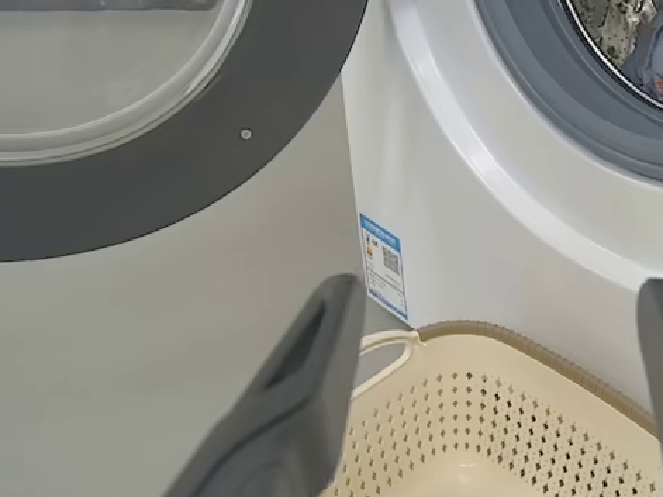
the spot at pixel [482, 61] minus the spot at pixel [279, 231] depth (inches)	-16
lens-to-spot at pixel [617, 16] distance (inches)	23
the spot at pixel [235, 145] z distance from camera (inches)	20
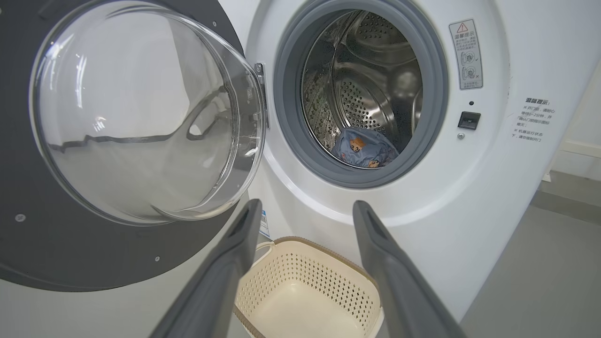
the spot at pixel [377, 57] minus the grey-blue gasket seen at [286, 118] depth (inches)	5
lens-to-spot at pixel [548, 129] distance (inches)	9
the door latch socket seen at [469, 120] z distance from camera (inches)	11
